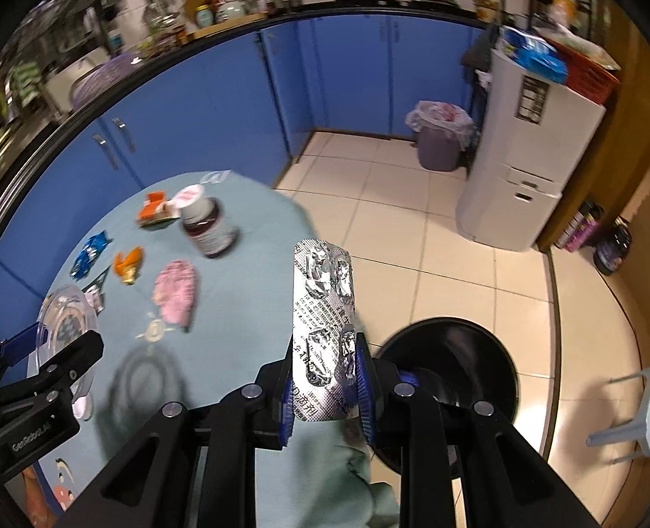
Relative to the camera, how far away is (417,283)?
86.5cm

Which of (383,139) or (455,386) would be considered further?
(383,139)

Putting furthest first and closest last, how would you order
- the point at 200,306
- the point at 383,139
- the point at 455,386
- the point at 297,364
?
the point at 383,139 → the point at 455,386 → the point at 200,306 → the point at 297,364

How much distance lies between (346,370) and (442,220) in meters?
1.05

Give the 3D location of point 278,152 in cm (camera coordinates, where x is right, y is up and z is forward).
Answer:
(-22.2, 52.9, 116.3)

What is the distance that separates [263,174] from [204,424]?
1.15 metres

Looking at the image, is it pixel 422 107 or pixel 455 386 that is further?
pixel 422 107

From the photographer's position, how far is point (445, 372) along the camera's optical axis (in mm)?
460

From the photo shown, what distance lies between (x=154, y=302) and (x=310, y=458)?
0.21 m

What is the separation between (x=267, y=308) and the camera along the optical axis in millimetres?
210

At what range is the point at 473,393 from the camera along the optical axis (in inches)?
14.96

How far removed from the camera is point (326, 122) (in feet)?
4.64

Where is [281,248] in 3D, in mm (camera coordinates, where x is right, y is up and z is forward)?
(-41, 14, 242)

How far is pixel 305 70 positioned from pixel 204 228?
1.37 m

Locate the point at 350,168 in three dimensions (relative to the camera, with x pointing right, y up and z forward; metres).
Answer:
(0.127, 0.477, 1.252)

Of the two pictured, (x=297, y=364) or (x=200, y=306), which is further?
(x=200, y=306)

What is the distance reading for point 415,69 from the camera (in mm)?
954

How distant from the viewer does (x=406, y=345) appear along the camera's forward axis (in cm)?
36.5

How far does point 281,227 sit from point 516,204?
0.85 meters

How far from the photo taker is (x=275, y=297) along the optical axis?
0.705 ft

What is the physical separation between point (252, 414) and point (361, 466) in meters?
0.35

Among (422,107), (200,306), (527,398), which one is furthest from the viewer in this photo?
(422,107)

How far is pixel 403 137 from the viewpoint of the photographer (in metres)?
1.32
